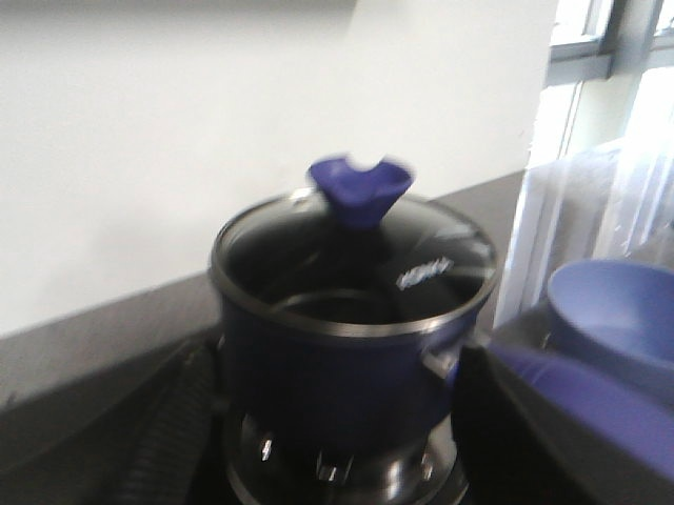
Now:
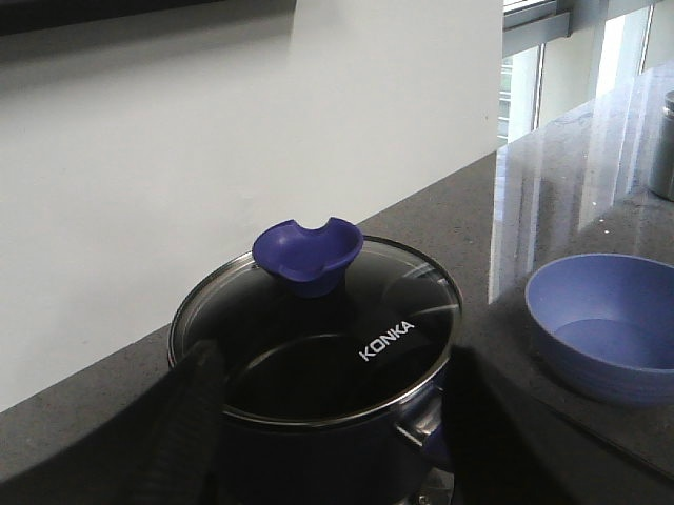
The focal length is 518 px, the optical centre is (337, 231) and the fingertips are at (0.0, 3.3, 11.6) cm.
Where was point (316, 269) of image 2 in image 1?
[368, 193]
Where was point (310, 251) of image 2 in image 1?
[361, 183]
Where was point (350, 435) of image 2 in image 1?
[375, 355]
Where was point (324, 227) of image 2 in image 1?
[374, 170]
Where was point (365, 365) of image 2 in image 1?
[399, 293]
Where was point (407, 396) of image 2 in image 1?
[437, 324]
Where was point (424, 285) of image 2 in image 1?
[459, 241]
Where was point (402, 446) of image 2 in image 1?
[422, 381]
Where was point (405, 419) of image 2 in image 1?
[431, 351]
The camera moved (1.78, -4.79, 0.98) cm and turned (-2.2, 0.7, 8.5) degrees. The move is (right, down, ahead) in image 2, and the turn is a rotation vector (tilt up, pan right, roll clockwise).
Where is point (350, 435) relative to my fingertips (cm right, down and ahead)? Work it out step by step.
In image 1: (375, 355)
Lens distortion: small
Without the rotation = (375, 355) rotated by (2.2, -0.7, -8.5) degrees = (385, 328)
Shift in y = 328 - 435 = -107 px
Pixels from centre = 328 - 231 = 97 px
Depth = (focal length * move down - pixels from centre * move ahead) / shift = (518 * (-4.79) - 97 * 0.98) / (-107) = (-2481.22 - 95.06) / (-107) = -2576.28 / (-107) = 24.1 cm
Right of the camera = (x - centre x) * depth / focal length = (350 - 337) * 24.1 / 518 = 0.6 cm
Down from the camera = (y - centre y) * depth / focal length = (435 - 231) * 24.1 / 518 = 9.5 cm
From the fingertips = (right, down, depth) - fingertips = (0.6, 9.5, 24.1) - (0.0, 3.3, 11.6) = (0.6, 6.2, 12.5) cm
Is that point where the fingertips would close? no
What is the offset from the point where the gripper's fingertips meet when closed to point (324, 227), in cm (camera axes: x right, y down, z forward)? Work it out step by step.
In image 1: (374, 170)
Lens distortion: small
Without the rotation = (374, 170) rotated by (2.2, -0.7, -8.5) degrees = (357, 145)
Shift in y = 145 - 227 = -82 px
Pixels from centre = 145 - 231 = -86 px
Depth = (focal length * move down - pixels from centre * move ahead) / shift = (518 * (-4.79) - (-86) * 0.98) / (-82) = (-2481.22 - (-84.28)) / (-82) = -2396.94 / (-82) = 29.2 cm
Right of the camera = (x - centre x) * depth / focal length = (324 - 337) * 29.2 / 518 = -0.7 cm
Down from the camera = (y - centre y) * depth / focal length = (227 - 231) * 29.2 / 518 = -0.2 cm
From the fingertips = (right, down, depth) - fingertips = (-0.7, -0.2, 29.2) - (0.0, 3.3, 11.6) = (-0.7, -3.5, 17.6) cm
Is that point where the fingertips would close? no
